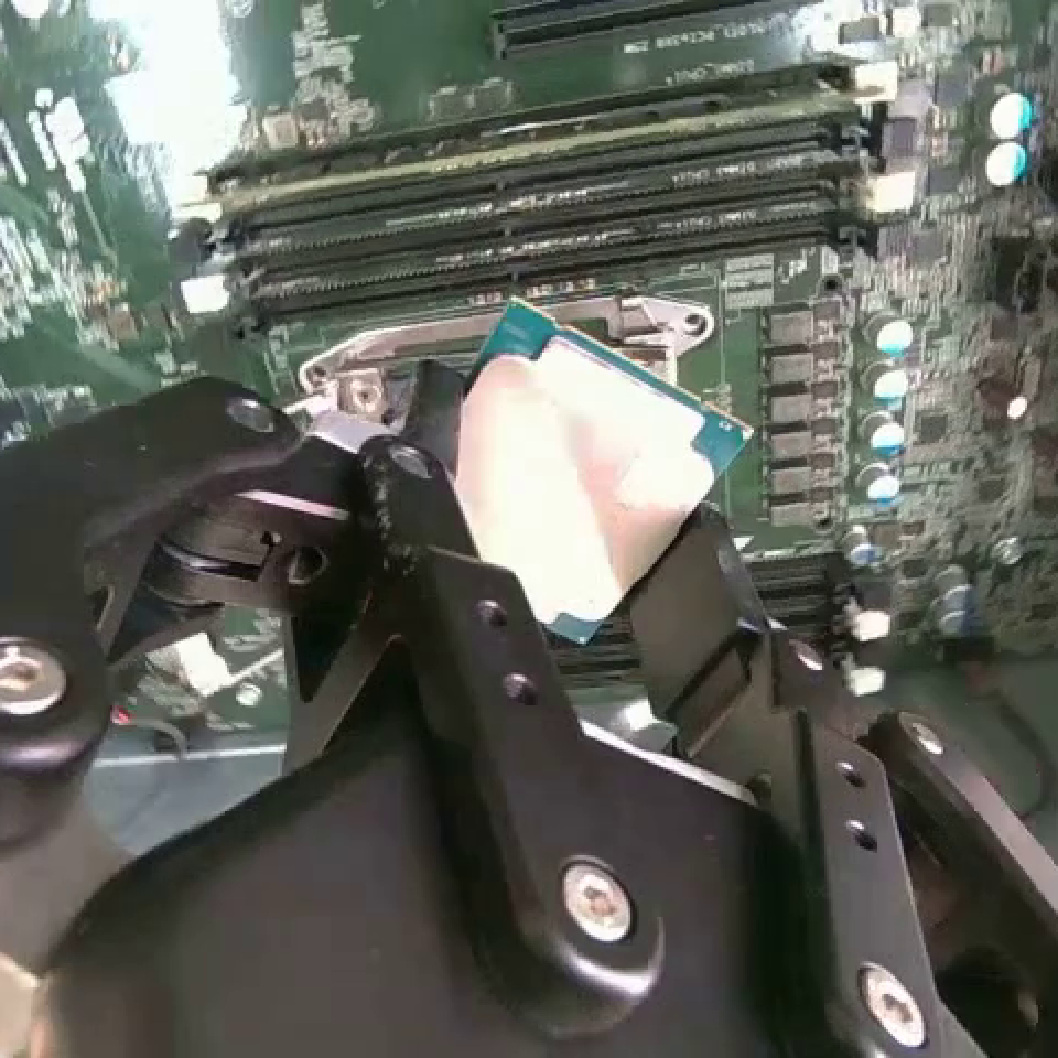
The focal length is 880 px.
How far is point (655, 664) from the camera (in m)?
0.140
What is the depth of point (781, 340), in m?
0.207
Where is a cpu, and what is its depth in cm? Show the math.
Location: (585, 488)
Edges: (462, 412), (670, 542)
Span in the image = sqrt((670 - 462)^2 + (542 - 412)^2) = 245 px
True span: about 4.2 cm
Depth = focal length * true span / span in the image = 880 * 4.2 / 245 = 15.1 cm
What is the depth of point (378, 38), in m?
0.181
